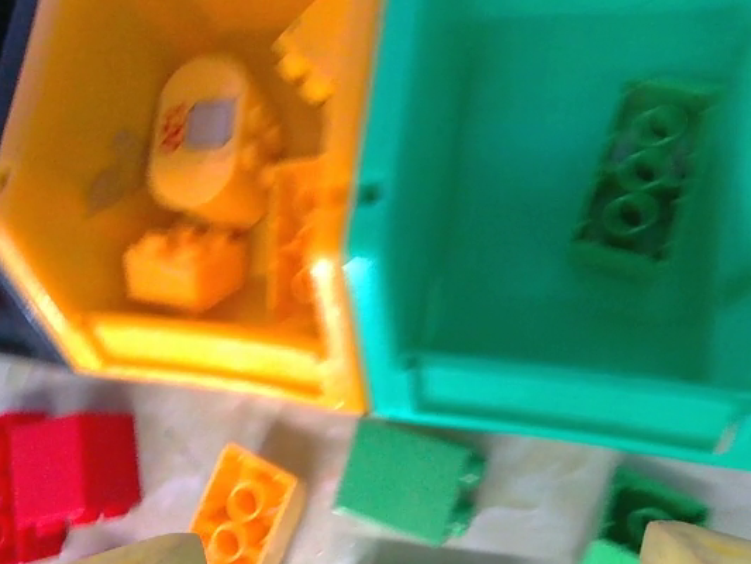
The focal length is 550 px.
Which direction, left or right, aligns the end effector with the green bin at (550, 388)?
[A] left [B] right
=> [B] right
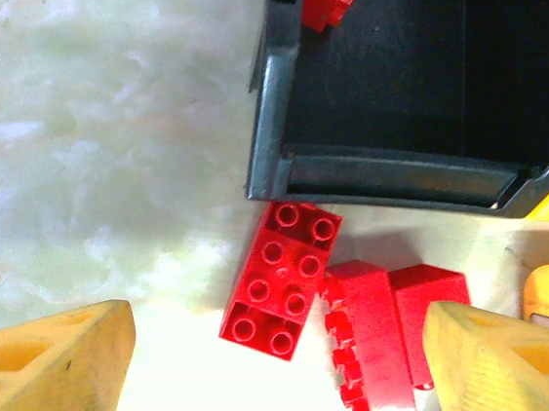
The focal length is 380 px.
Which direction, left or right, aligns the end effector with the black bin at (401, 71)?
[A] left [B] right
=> [B] right
